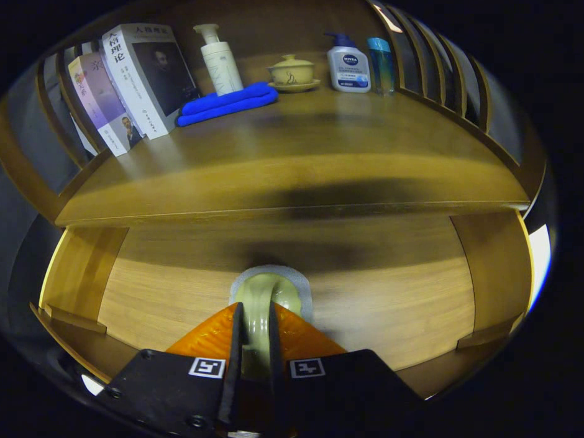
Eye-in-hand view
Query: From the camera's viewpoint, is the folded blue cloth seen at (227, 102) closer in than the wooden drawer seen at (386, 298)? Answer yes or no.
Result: no
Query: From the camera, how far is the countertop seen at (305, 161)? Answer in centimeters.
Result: 12.7 centimeters
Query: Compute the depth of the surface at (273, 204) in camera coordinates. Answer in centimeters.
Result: 10.4 centimeters
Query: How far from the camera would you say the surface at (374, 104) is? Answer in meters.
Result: 0.211 meters
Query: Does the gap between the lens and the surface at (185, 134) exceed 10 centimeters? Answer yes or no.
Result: yes
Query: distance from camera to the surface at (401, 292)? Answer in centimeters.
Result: 16.6 centimeters
